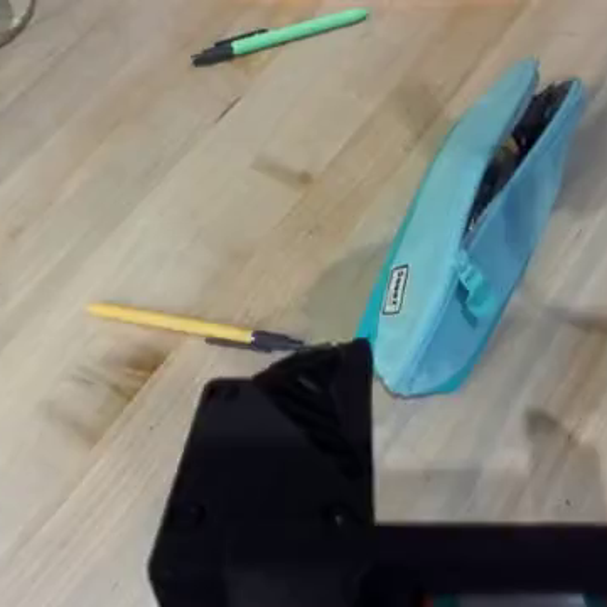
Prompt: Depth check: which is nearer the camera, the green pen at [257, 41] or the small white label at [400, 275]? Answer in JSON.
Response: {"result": "small white label"}

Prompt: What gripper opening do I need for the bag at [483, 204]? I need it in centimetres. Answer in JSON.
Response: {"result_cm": 8.3}

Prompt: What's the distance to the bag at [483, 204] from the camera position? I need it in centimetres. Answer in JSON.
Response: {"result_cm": 36.8}

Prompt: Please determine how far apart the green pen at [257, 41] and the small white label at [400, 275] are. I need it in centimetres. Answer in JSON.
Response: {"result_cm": 24.3}

